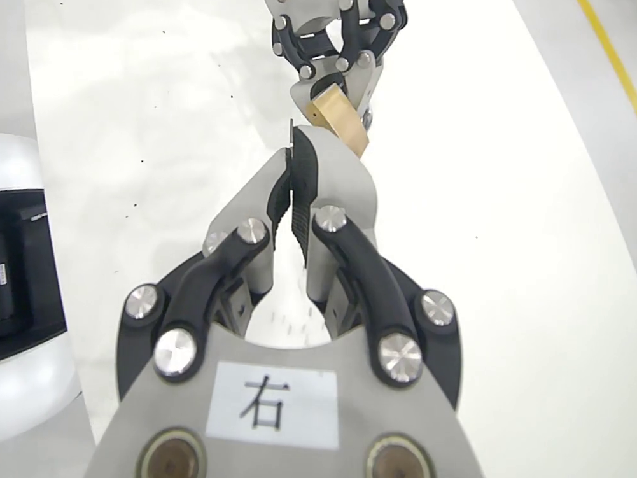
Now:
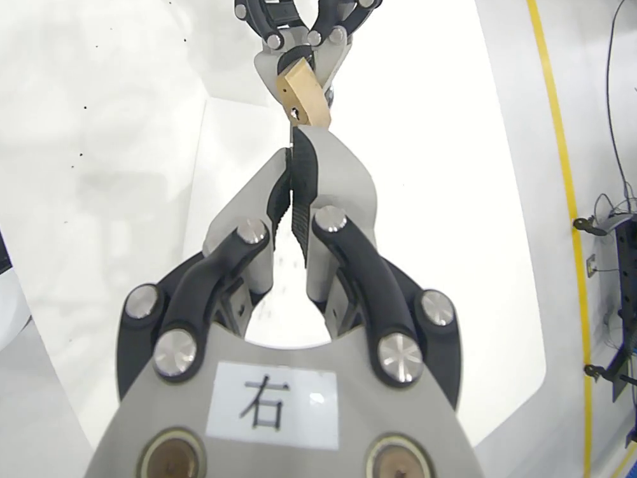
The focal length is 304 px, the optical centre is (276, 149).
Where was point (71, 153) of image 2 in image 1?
[126, 203]
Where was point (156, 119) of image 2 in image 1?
[205, 171]
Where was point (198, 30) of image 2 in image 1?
[245, 87]
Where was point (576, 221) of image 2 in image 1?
out of view
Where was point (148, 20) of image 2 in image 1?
[200, 81]
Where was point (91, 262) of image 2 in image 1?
hidden
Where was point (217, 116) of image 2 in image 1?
hidden
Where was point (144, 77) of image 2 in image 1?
[195, 132]
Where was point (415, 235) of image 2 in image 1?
[502, 299]
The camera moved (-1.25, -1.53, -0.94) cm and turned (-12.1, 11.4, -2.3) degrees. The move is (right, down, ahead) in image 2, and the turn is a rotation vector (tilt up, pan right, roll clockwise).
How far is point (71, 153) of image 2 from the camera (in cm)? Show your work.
Same point in image 1: (126, 203)
Lens distortion: too large to triangulate
Depth ≈ 25.9 cm
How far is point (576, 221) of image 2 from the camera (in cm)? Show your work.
Same point in image 1: out of view, so can't triangulate
Depth ≈ 164.9 cm
